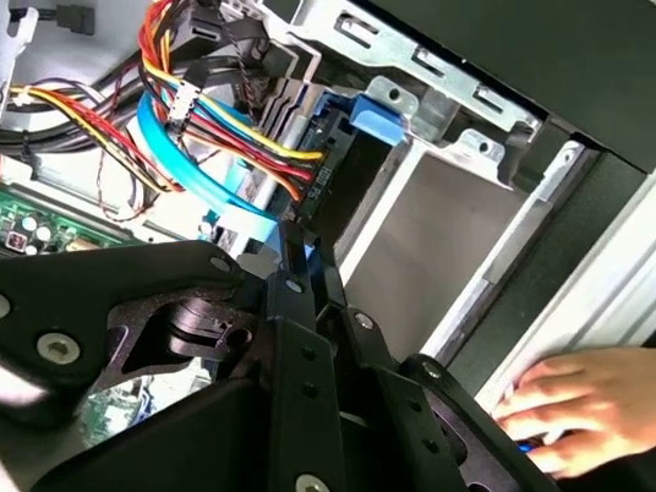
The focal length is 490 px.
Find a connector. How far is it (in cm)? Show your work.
Location: (77, 18)
Endpoints: (56, 20), (94, 20)
Size in the image = 94 - 56 = 38 px
Actual size ~ 2.0 cm
Distance from the camera = focal length * actual size / size in the image = 490 * 2.0 / 38 = 25.8 cm
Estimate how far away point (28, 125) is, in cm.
28.0
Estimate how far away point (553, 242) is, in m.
0.16
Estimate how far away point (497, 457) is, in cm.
9.9
